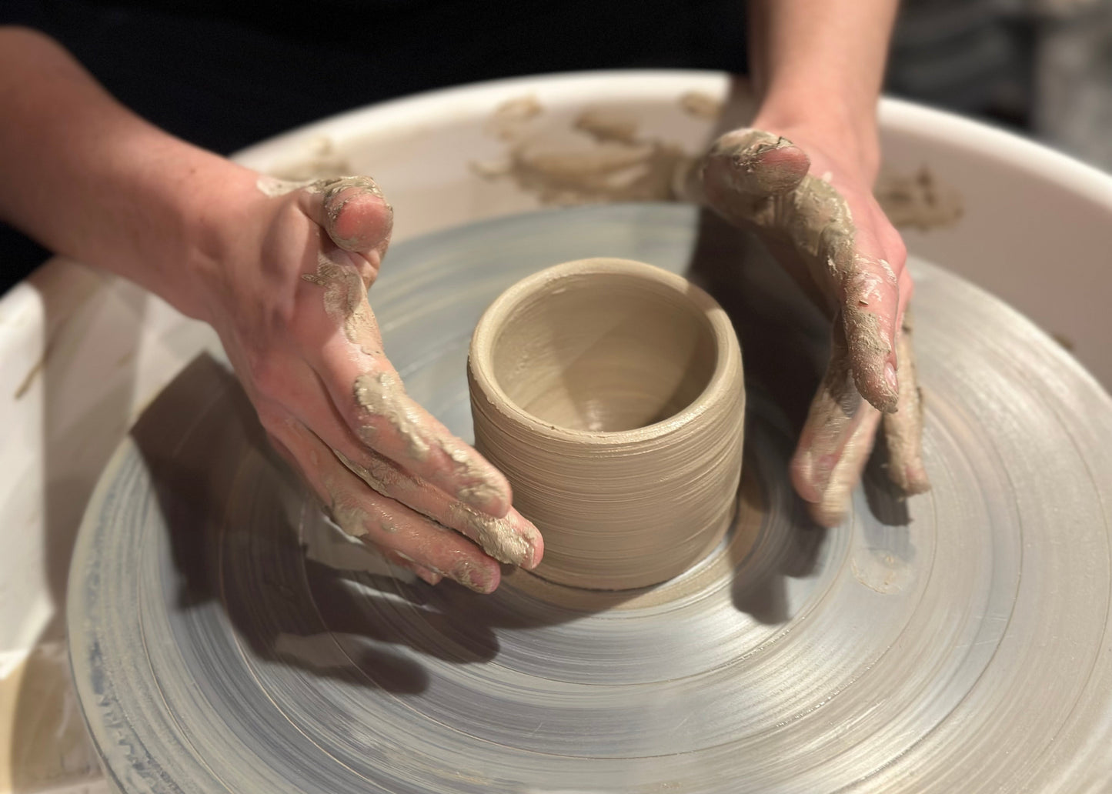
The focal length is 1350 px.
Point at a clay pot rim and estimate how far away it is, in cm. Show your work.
Pixel: (606, 268)
Opposite edges: (470, 348), (739, 348)
Size in the image = 739 - 470 = 269 px
Actual size ~ 8.8 cm
Distance from the camera = focal length * actual size / size in the image = 1350 * 8.8 / 269 = 44.2 cm
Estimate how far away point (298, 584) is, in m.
0.46
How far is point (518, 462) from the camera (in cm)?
42.2
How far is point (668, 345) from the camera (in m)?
0.49
